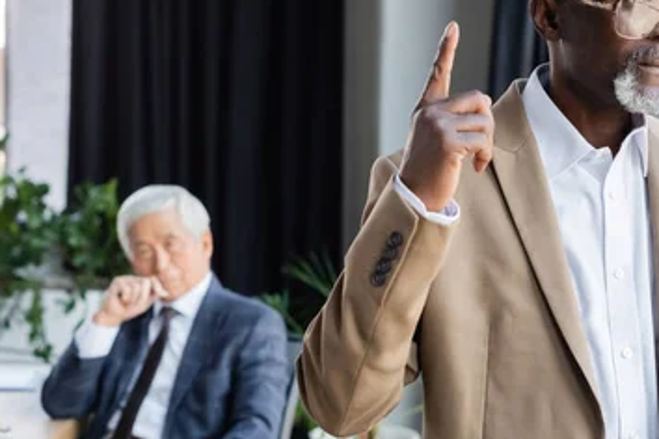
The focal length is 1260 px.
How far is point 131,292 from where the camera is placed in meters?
2.85

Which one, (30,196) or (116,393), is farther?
(30,196)

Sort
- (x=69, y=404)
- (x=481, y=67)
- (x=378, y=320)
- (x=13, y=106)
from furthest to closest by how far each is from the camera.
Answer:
1. (x=13, y=106)
2. (x=481, y=67)
3. (x=69, y=404)
4. (x=378, y=320)

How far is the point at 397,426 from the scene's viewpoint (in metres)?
3.73

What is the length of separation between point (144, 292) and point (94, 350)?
0.17 metres

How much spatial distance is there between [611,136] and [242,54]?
3448mm

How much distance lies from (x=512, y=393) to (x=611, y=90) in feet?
1.10

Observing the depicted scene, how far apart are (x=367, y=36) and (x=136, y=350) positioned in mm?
1661

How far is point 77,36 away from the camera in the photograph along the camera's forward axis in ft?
15.9

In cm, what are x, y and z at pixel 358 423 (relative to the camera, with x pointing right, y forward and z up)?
(3, 136, -22)

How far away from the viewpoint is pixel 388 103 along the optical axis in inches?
156

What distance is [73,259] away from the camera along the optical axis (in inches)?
173

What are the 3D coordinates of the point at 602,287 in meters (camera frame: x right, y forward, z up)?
(0.29, 1.33, -0.07)

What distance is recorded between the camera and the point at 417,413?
13.2 feet

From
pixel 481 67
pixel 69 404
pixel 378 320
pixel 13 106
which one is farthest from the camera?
pixel 13 106

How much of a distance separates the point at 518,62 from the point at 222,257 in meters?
1.96

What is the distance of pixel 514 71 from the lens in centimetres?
317

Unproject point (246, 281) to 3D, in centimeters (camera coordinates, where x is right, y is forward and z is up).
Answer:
(-32, 481, -24)

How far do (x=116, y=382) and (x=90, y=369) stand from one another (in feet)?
0.29

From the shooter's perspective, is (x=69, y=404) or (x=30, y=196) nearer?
(x=69, y=404)

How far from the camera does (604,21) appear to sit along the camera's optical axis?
1319mm

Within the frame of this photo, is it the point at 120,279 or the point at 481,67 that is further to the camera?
the point at 481,67

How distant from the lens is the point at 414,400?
4026 mm
